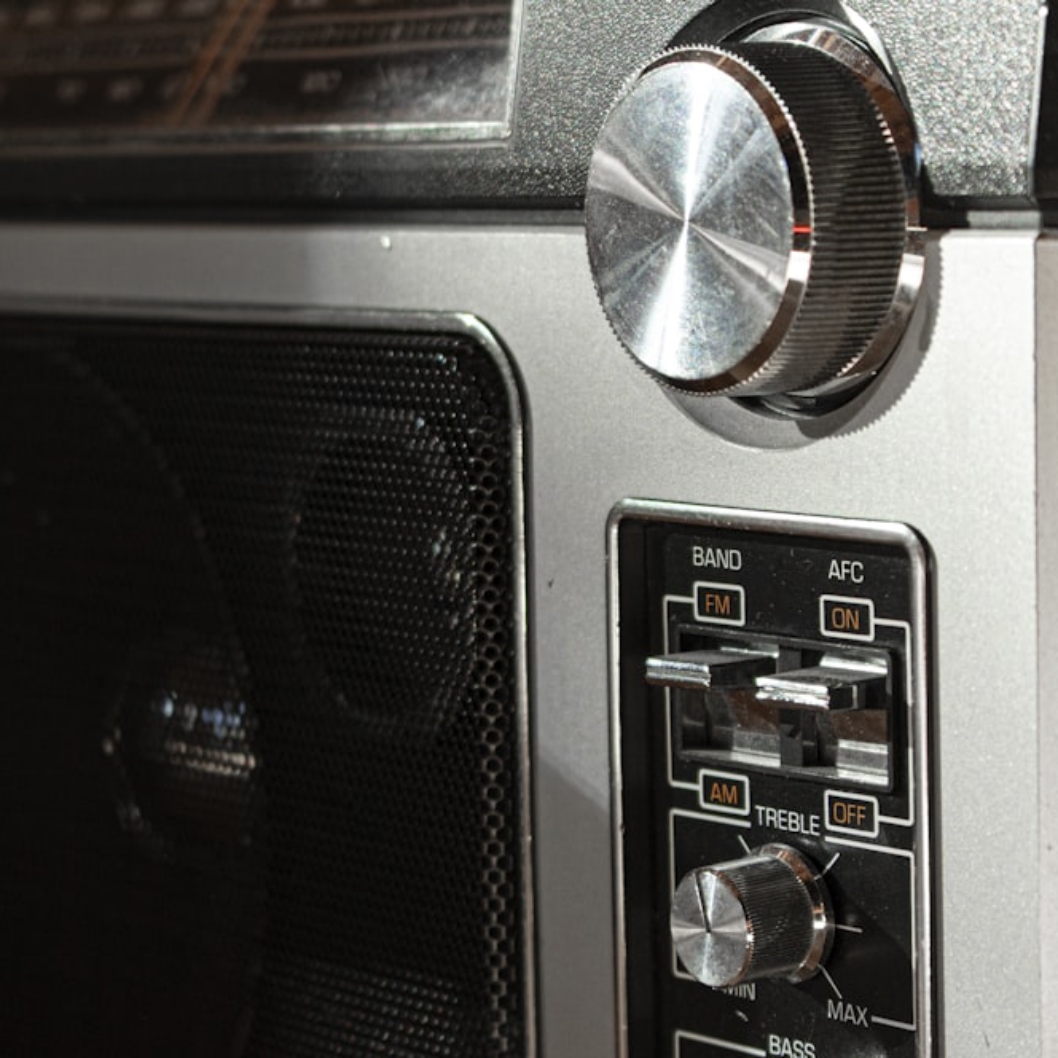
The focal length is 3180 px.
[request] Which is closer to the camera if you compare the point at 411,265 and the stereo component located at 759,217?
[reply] The stereo component located at 759,217 is closer to the camera.
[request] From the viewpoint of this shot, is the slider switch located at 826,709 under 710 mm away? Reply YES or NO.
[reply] YES
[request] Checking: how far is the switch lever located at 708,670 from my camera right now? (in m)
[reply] 0.350 m or so.
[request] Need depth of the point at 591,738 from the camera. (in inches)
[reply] Estimated at 14.5 in.
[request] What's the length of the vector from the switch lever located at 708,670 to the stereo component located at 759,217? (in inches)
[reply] Close to 2.0 in.
